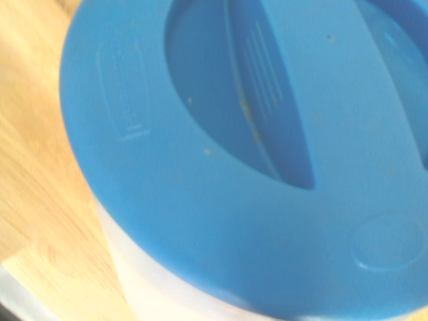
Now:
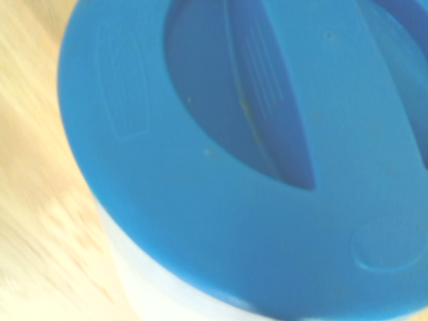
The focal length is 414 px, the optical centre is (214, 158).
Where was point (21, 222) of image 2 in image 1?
[75, 211]
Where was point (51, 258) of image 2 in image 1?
[97, 244]
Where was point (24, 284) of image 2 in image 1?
[74, 269]
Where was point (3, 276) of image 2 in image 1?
[56, 261]
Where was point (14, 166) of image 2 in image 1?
[72, 162]
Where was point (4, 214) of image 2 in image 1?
[62, 203]
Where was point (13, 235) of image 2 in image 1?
[67, 223]
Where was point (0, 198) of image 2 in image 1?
[59, 189]
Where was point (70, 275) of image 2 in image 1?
[112, 261]
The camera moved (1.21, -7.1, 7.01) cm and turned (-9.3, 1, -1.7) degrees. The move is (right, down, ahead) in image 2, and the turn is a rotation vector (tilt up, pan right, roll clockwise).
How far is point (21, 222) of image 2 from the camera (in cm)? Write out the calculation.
In image 1: (75, 211)
Lens distortion: small
Without the rotation = (75, 211) rotated by (9.3, -1, 1.7) degrees = (67, 139)
Disparity in y = 139 - 222 = -83 px
Pixels from centre = 139 - 158 = -19 px
Depth = (focal length * move down - pixels from centre * move ahead) / disparity = (414 * (-7.1) - (-19) * 7.01) / (-83) = (-2939.4 - (-133.19)) / (-83) = -2806.21 / (-83) = 33.8 cm
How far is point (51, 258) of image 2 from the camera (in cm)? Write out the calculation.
In image 1: (97, 244)
Lens distortion: small
Without the rotation = (97, 244) rotated by (9.3, -1, 1.7) degrees = (90, 172)
Disparity in y = 172 - 258 = -86 px
Pixels from centre = 172 - 158 = 14 px
Depth = (focal length * move down - pixels from centre * move ahead) / disparity = (414 * (-7.1) - 14 * 7.01) / (-86) = (-2939.4 - 98.14) / (-86) = -3037.54 / (-86) = 35.3 cm
